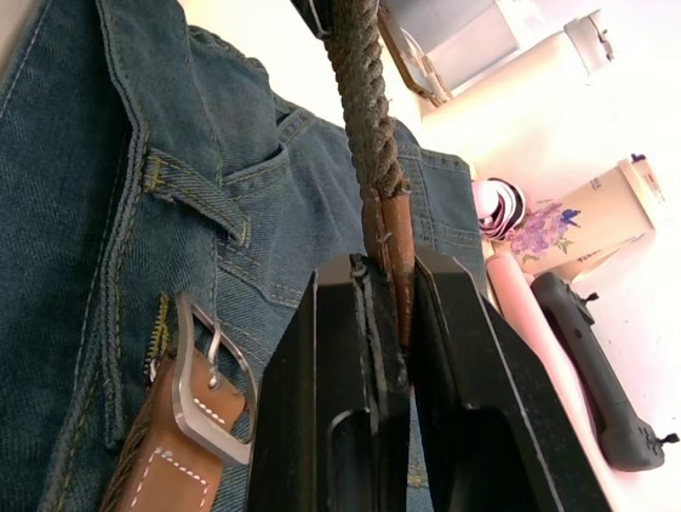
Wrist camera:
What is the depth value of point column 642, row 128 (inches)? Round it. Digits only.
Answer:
23
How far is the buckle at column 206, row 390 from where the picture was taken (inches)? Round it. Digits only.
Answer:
5
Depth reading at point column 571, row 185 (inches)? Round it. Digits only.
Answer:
24
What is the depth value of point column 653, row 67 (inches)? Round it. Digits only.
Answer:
24
